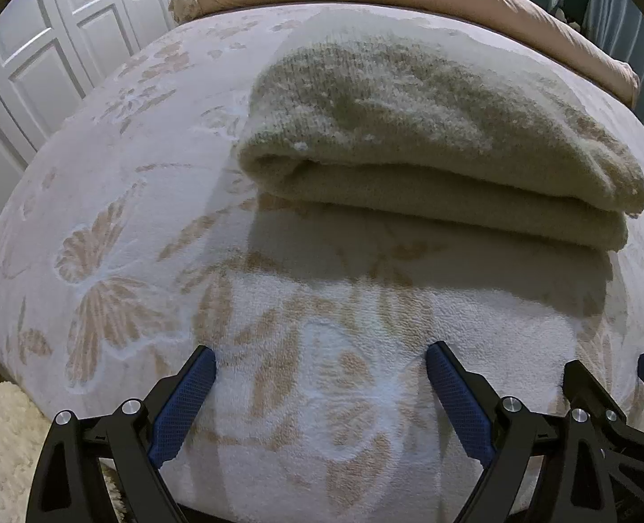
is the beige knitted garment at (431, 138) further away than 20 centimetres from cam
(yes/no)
No.

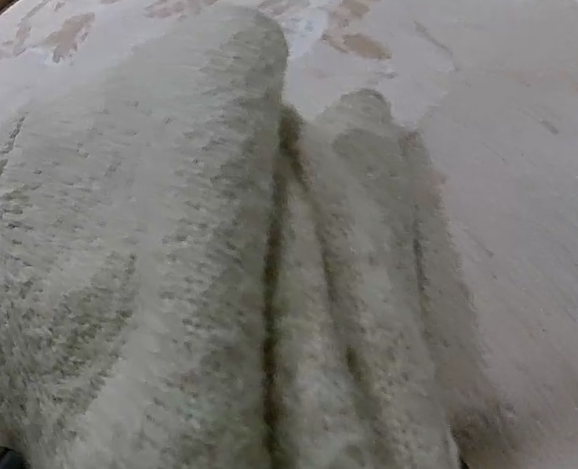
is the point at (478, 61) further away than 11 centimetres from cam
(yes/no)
Yes.

